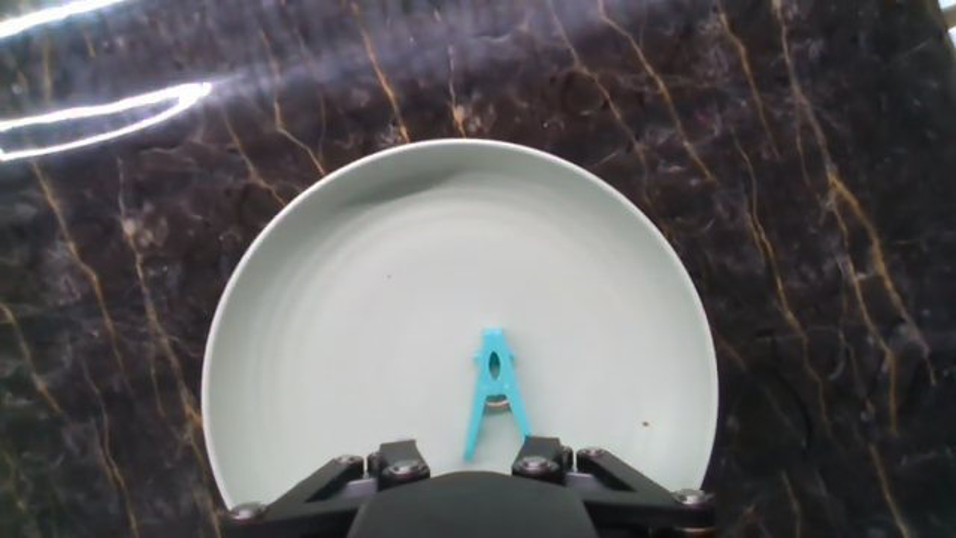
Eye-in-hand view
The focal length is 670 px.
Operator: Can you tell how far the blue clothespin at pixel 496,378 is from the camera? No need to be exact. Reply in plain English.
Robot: I'd estimate 0.28 metres.
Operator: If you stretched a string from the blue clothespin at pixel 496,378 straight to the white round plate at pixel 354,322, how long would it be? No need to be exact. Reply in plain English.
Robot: It's about 0.06 metres.
